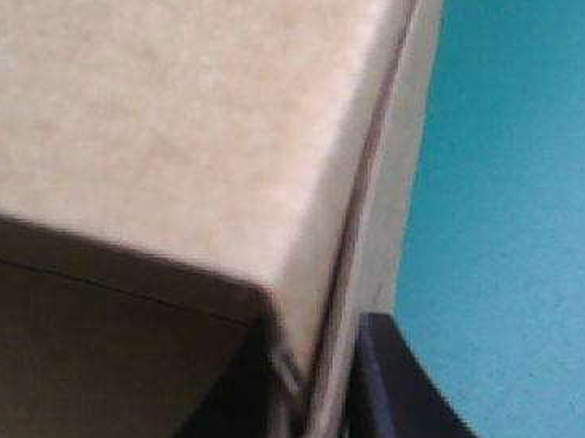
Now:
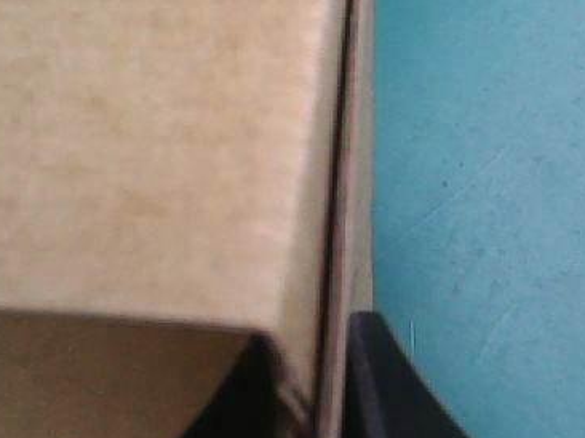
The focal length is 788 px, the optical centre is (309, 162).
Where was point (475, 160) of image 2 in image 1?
out of view
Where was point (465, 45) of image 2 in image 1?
[528, 312]
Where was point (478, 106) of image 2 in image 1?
[535, 380]
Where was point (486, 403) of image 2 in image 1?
out of view
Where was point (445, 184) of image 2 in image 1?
out of view
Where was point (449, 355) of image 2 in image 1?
out of view
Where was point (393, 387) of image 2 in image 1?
on the gripper
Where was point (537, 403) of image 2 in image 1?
out of view
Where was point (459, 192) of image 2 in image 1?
out of view
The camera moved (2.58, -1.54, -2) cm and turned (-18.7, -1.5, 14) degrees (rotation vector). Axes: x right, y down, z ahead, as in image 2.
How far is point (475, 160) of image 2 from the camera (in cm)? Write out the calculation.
In image 1: out of view, so can't triangulate
Estimated depth ≈ 28.5 cm
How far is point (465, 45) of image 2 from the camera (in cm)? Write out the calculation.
In image 1: (528, 312)
Lens distortion: small
Corrected for the turn = (528, 312) rotated by (18.7, 1.5, -14) degrees = (549, -6)
Shift in x = 549 − 465 = 84 px
Pixels from centre = 549 − 309 = 240 px
Depth = (focal length × move right − pixels from centre × move ahead) / shift = (788 × 2.58 − 240 × (-2)) / 84 = (2033.04 − (-480)) / 84 = 2513.04 / 84 = 29.9 cm
